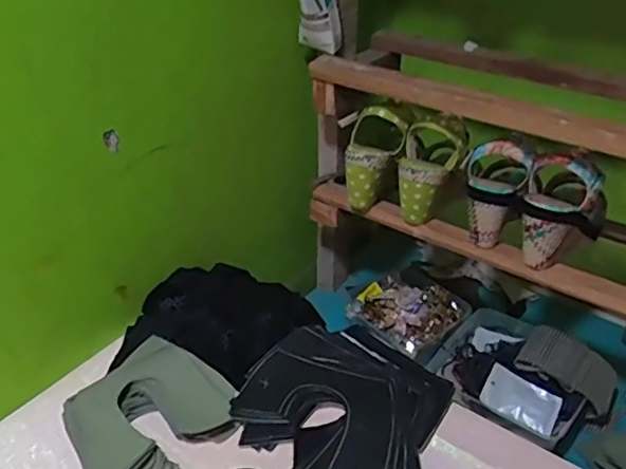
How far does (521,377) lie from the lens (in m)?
0.852

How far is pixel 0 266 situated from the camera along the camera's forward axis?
624 millimetres

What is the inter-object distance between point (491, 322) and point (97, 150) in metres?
0.646

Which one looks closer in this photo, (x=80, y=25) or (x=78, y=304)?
(x=80, y=25)

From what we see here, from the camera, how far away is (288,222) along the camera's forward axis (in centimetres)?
110.8

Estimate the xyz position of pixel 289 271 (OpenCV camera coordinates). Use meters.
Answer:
(-0.044, 0.070, 1.139)

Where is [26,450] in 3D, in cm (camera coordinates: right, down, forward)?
(-31.4, 23.7, 67.2)

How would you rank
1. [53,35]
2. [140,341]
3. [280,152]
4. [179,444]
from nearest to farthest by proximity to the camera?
[53,35] < [179,444] < [140,341] < [280,152]

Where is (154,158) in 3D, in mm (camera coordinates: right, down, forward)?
(-193, -92, 750)

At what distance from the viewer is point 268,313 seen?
30.78 inches

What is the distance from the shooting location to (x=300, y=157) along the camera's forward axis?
41.98 inches

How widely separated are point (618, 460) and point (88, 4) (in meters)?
0.834

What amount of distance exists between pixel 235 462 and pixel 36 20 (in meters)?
0.494

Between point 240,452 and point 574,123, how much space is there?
51.3 cm

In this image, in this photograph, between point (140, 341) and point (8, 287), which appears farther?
point (140, 341)

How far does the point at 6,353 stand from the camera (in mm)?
674

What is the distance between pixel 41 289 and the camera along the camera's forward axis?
679 mm

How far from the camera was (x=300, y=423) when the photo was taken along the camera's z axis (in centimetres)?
70.1

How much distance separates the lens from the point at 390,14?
1.119 meters

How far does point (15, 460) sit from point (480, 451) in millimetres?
506

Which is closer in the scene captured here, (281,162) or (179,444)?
(179,444)

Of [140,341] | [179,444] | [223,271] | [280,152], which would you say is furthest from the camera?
[280,152]

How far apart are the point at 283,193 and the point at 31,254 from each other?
0.503 metres
